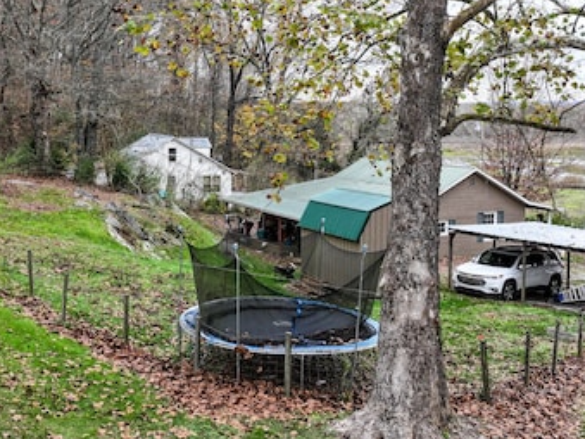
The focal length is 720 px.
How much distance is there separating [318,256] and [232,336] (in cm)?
1430

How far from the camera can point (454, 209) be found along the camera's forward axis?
3061 cm

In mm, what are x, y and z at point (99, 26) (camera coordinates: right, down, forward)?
(-9575, -9566, 34106)

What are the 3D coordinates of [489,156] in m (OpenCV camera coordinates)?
(10.41, -3.46, 39.84)

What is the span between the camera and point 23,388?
32.4ft

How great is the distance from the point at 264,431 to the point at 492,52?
6354mm

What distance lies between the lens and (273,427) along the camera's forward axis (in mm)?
9905

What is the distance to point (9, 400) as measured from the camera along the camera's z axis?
9.37 metres

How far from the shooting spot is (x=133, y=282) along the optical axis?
58.0 ft

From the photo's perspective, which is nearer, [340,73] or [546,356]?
[340,73]

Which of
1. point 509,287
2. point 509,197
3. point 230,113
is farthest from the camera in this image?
point 230,113

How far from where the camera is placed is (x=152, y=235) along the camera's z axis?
27.5 meters

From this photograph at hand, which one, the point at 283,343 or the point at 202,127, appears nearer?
the point at 283,343

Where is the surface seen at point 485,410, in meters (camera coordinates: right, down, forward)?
(2.87, 2.85, 11.58)

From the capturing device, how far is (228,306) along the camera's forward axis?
13.1m

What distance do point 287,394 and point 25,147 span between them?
25.5 meters

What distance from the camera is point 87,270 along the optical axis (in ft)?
58.4

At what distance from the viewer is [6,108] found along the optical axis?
38.3 metres

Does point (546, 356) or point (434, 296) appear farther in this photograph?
point (546, 356)

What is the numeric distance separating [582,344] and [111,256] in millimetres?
12195

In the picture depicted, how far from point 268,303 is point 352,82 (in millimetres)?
4580

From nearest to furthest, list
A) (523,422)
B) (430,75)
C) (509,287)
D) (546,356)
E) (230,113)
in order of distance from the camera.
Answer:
(430,75)
(523,422)
(546,356)
(509,287)
(230,113)

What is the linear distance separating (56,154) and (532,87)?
26896 millimetres
